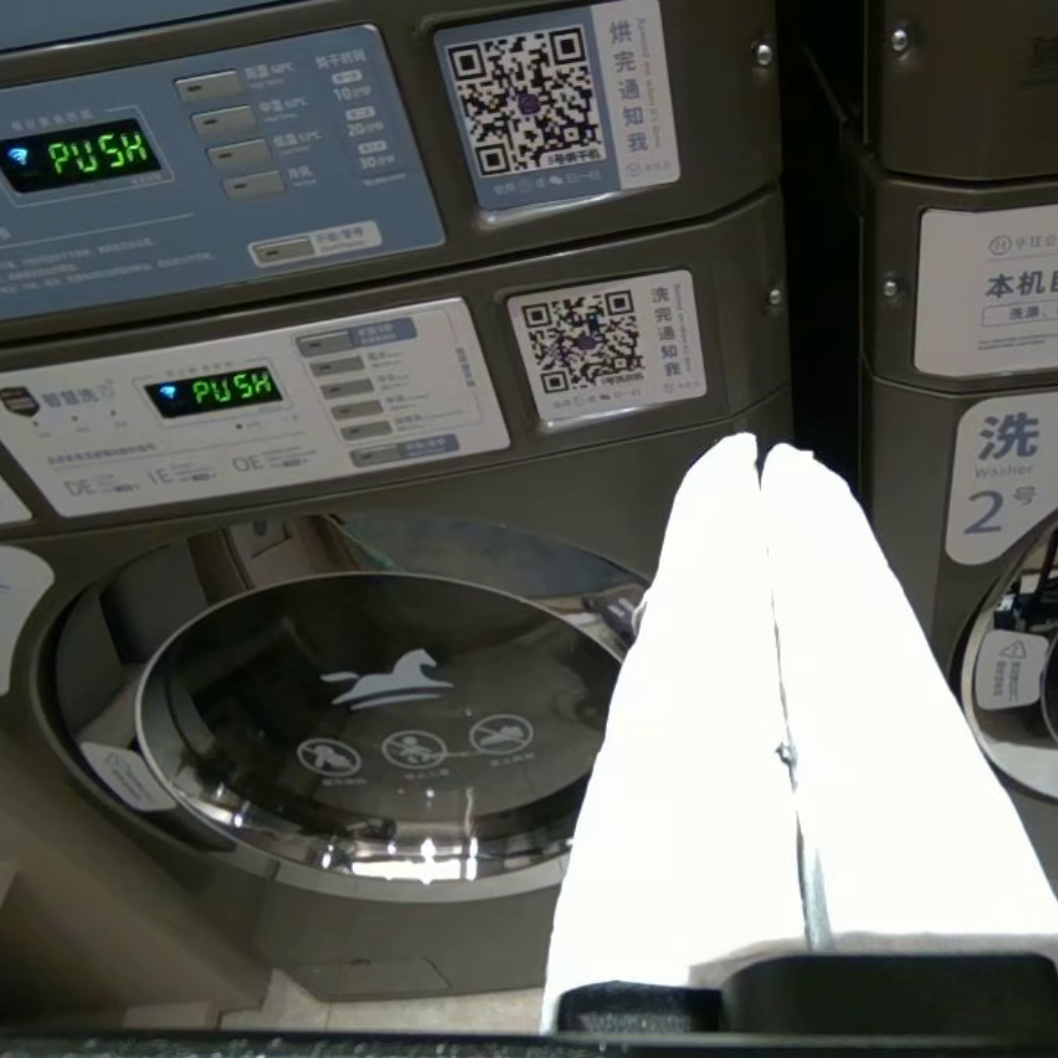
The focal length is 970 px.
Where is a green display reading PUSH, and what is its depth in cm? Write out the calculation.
Position in the image: (182, 398)
Edges: (152, 402), (273, 383)
Span in pixels = sqrt((273 - 152)^2 + (402 - 383)^2) = 122 px
True span ≈ 6.8 cm
Distance from the camera = focal length * true span / span in pixels = 970 * 6.8 / 122 = 54.1 cm
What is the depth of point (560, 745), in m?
0.823
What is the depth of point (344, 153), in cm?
43.7
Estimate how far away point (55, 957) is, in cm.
105.8
